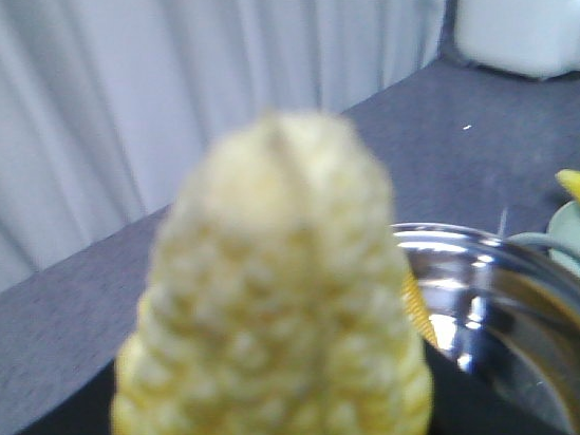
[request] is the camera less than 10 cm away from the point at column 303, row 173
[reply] Yes.
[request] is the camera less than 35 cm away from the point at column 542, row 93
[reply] No.
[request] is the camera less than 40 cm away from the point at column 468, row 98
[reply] No.
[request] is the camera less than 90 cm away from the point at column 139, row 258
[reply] Yes.
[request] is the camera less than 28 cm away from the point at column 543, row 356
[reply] No.
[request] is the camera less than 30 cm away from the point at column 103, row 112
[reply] No.
